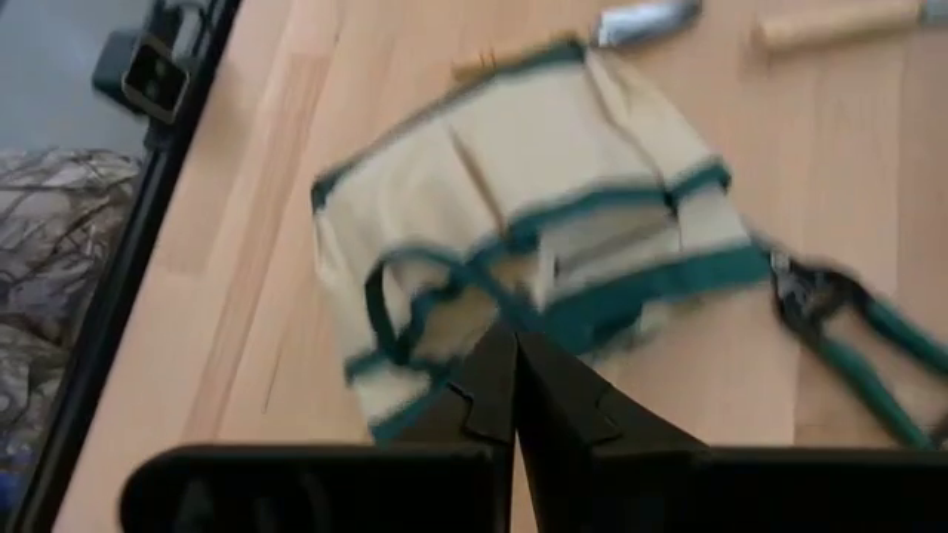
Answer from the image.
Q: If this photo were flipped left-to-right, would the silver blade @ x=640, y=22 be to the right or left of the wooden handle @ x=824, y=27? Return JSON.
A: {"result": "right"}
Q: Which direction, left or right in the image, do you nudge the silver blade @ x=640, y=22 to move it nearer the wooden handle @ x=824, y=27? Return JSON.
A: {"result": "right"}
